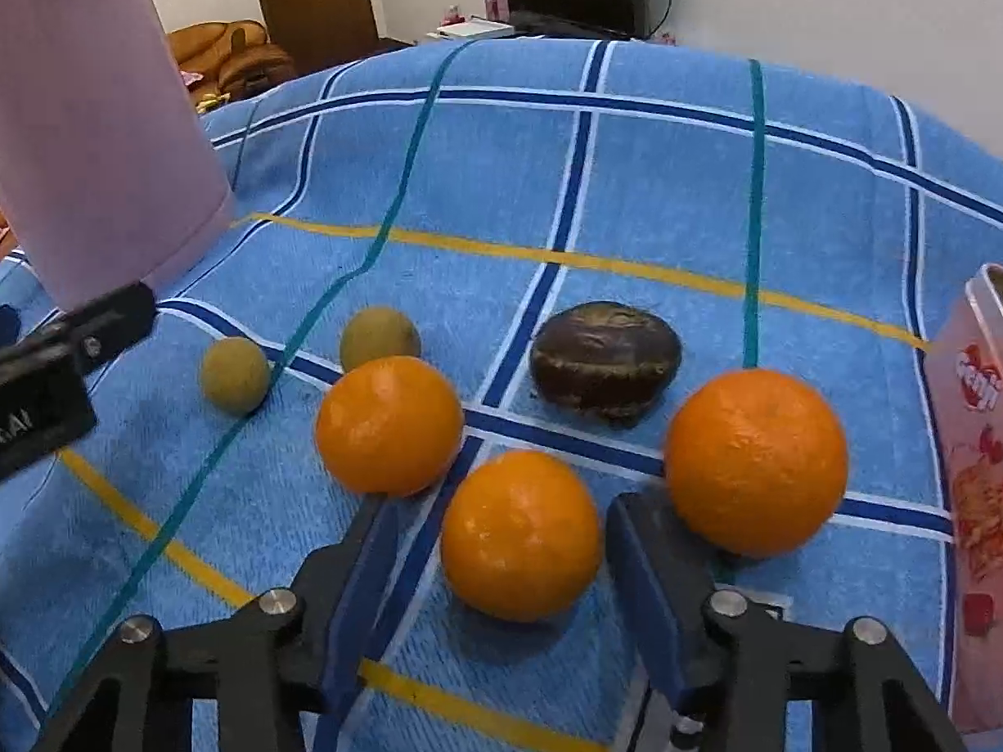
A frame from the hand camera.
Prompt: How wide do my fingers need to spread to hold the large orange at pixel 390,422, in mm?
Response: About 36 mm across.

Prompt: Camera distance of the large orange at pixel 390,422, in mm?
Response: 120 mm.

